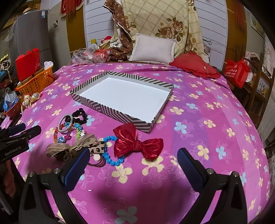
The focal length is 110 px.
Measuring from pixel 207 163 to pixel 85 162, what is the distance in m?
0.231

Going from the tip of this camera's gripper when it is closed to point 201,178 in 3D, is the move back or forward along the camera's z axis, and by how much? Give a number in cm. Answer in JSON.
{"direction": "back", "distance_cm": 7.3}

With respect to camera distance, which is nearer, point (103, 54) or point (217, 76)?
point (217, 76)

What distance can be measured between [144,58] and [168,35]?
407 millimetres

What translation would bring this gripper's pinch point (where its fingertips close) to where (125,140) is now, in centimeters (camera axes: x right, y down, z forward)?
(-1.6, 0.9, 7.8)

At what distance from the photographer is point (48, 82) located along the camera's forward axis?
52.5 cm

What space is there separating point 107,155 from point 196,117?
0.891 feet

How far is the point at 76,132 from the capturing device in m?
0.247

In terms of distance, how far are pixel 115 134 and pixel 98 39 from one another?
133.1 centimetres

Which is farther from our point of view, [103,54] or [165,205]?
[103,54]

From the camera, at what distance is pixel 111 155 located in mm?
203

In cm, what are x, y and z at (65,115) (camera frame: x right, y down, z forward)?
(-19.5, -0.7, 26.0)

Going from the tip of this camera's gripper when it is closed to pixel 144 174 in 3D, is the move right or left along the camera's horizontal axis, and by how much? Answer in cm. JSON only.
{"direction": "right", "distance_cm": 2.0}

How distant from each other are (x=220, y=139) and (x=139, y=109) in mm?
260

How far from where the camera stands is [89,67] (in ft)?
2.305

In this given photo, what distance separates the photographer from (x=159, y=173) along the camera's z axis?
172mm

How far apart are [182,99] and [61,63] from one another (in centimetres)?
190.3

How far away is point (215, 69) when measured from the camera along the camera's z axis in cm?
54.3

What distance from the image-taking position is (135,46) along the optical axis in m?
0.869

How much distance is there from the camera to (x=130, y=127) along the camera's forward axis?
222 mm

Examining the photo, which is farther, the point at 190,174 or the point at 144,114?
the point at 144,114

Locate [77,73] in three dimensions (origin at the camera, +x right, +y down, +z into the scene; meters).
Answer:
(-0.384, -0.304, 0.611)

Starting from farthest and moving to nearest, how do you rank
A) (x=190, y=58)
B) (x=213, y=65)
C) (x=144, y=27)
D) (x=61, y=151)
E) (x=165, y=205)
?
1. (x=213, y=65)
2. (x=144, y=27)
3. (x=190, y=58)
4. (x=61, y=151)
5. (x=165, y=205)

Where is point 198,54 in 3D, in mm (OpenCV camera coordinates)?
(630, -606, 735)

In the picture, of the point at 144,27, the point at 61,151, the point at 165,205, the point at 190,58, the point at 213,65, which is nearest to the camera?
the point at 165,205

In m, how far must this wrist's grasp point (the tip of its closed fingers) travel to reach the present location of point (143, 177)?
0.083
